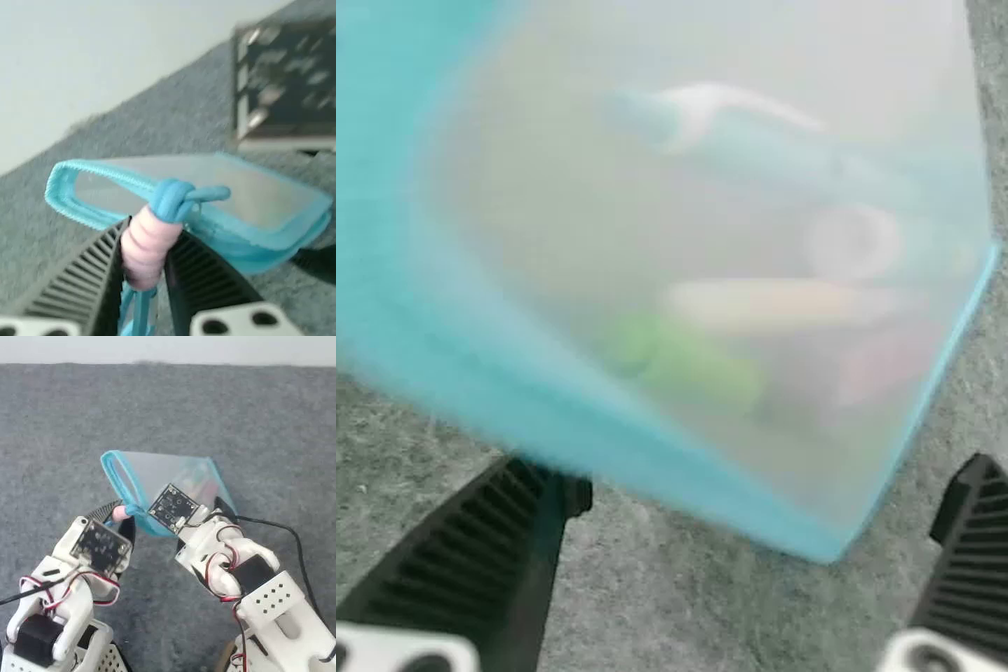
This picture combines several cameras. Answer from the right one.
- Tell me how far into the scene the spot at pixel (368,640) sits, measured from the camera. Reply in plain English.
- The z-distance from the camera to the spot at pixel (368,640) is 7 centimeters.
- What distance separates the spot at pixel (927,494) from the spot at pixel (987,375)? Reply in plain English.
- Measured point to point, the spot at pixel (927,494) and the spot at pixel (987,375) are 5 centimeters apart.
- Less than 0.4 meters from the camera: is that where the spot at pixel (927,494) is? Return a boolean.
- true
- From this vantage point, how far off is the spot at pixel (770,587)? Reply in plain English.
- The camera sees the spot at pixel (770,587) at a depth of 20 centimeters.
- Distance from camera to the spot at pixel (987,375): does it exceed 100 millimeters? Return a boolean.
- true
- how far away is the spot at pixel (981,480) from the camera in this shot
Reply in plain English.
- The spot at pixel (981,480) appears at a camera distance of 11 centimeters.
